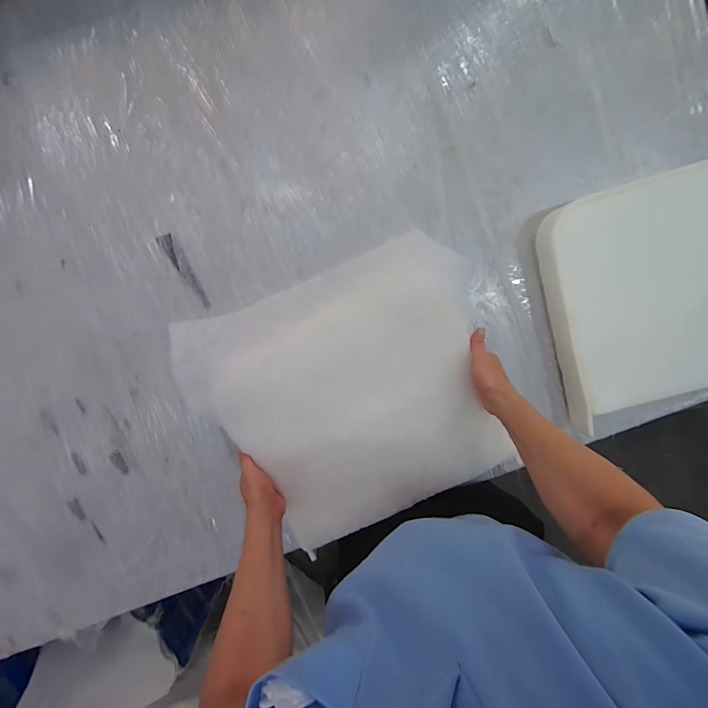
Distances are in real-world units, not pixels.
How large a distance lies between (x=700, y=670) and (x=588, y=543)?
23.7 centimetres

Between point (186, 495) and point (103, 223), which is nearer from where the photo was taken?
point (103, 223)

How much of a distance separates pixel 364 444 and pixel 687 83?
891 millimetres

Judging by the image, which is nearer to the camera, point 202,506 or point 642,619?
point 642,619

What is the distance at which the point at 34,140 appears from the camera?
592 millimetres

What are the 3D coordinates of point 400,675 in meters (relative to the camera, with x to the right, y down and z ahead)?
(0.033, 0.228, 0.230)

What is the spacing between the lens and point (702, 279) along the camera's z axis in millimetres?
672

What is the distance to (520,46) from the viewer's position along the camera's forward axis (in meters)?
0.591

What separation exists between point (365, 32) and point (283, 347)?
1.934ft

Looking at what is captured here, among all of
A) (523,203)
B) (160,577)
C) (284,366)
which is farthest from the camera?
(160,577)

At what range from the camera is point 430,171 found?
0.619 meters

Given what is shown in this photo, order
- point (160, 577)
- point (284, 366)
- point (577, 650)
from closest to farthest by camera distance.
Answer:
point (577, 650) → point (284, 366) → point (160, 577)

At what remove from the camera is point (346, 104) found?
0.595 m

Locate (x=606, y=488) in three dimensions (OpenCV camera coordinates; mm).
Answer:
(285, 152, 366)

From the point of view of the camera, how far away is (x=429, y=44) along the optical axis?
1.919ft

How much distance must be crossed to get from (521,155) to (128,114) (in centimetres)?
72.8

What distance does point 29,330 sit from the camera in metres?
0.640

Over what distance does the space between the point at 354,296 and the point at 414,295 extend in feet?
0.355

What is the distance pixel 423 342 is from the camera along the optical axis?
57.5 centimetres

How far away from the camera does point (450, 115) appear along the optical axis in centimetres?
60.5

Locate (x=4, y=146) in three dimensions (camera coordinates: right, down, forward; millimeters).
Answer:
(-644, -381, 598)

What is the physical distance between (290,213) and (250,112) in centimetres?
19.1

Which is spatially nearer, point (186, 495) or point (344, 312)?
point (344, 312)
